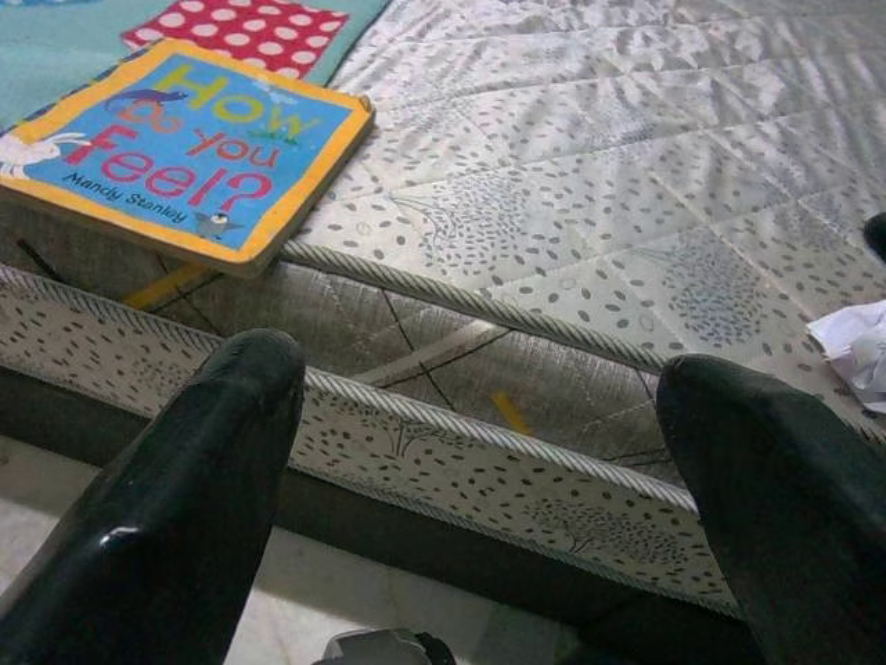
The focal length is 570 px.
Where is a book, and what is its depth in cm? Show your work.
Location: (195, 153)
Edges: (47, 107), (320, 193)
Size in pixels = √((320 - 47)² + (193 - 107)²) = 286 px
Real size ≈ 16.7 cm
Depth = focal length · real size / size in pixels = 570 · 16.7 / 286 = 33.3 cm
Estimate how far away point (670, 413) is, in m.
0.097
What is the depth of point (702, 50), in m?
0.593
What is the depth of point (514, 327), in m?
0.306
